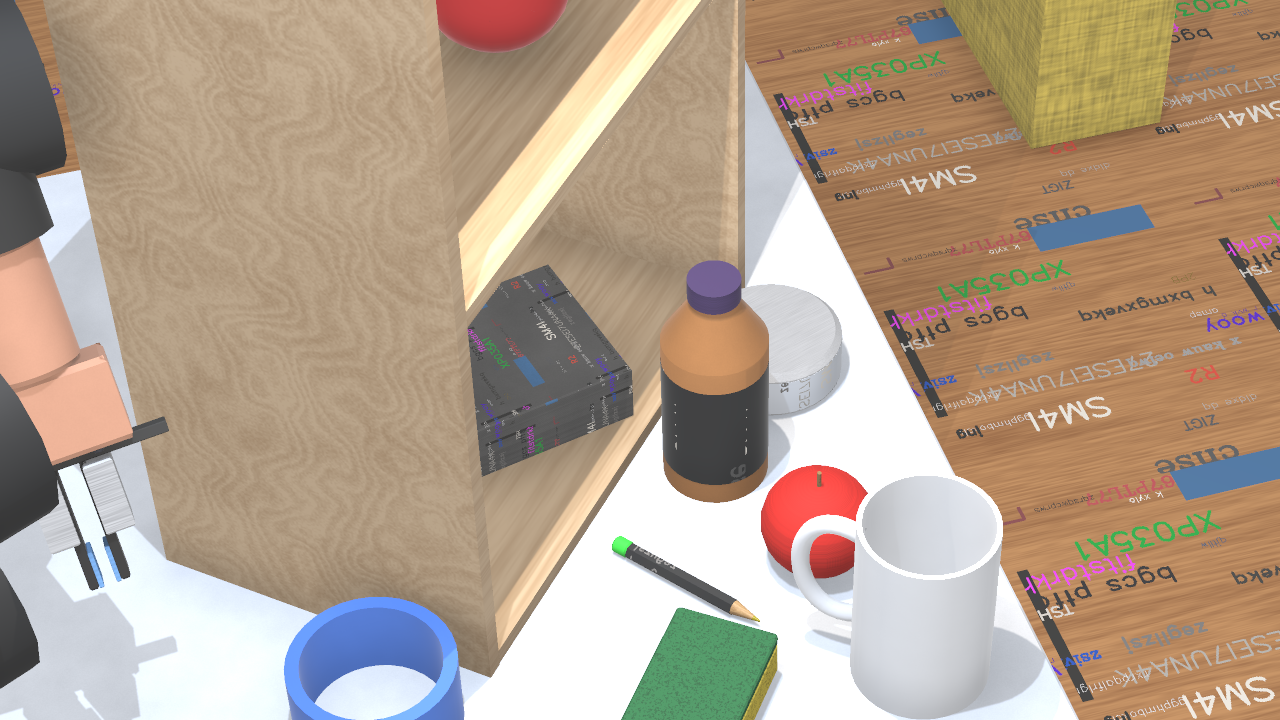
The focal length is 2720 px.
(1) Find the distance between the box at x=541, y=371 and the camera.
a: 3.45 m
b: 1.58 m
c: 0.72 m
Solution: b: 1.58 m
(2) From this vantage point, how far off is the mug at x=912, y=616?
a: 1.39 m
b: 1.96 m
Solution: a: 1.39 m
(3) Give me the depth of the surface at x=821, y=170.
a: 2.79 m
b: 4.93 m
Solution: a: 2.79 m
(4) Compute the norm of the vector from the pencil at x=681, y=578 to the bottle at x=714, y=389.
a: 0.07 m
b: 0.11 m
c: 0.05 m
d: 0.16 m
Solution: b: 0.11 m
(5) Find the depth of the surface at x=808, y=331.
a: 1.62 m
b: 0.92 m
c: 2.84 m
Solution: a: 1.62 m
(6) What's the range from the camera to the bottle at x=714, y=389?
a: 2.85 m
b: 1.50 m
Solution: b: 1.50 m
(7) Camera-to-surface at x=707, y=77 range?
a: 1.58 m
b: 5.50 m
c: 2.94 m
Solution: a: 1.58 m
